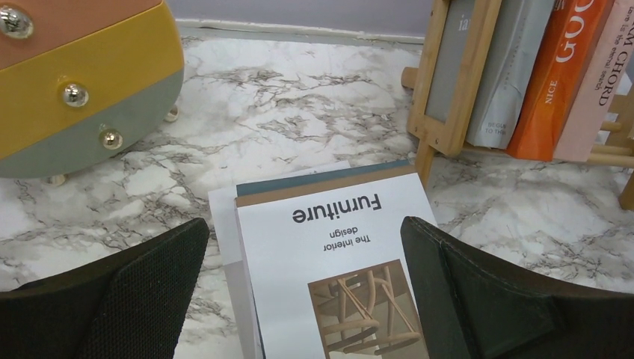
The orange book at pixel (551, 110) sits toward which compass direction, west or east, if this photo was taken with the camera level and looking north?

East.

Suppose the white book at pixel (320, 228) stays put and the orange book at pixel (551, 110) is blown toward it. Would the orange book at pixel (551, 110) drift to the right in the photo?

No.

Along the image's horizontal, which way should someone push the pink book at pixel (614, 46) to move it toward the white book at pixel (320, 228), left or right?

Left.

If I poke the pink book at pixel (614, 46) on its left side, will it slide toward the centre of the photo?

No.

